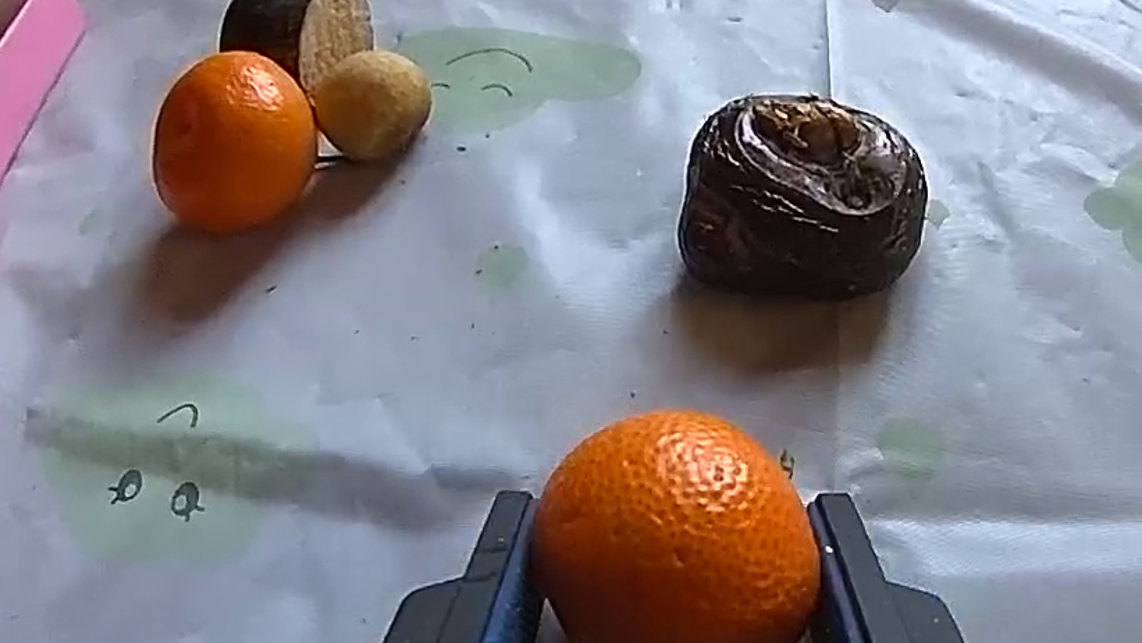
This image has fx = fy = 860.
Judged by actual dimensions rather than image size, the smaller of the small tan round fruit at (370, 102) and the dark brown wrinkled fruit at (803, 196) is the small tan round fruit.
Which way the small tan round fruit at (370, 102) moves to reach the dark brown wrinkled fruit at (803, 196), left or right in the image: right.
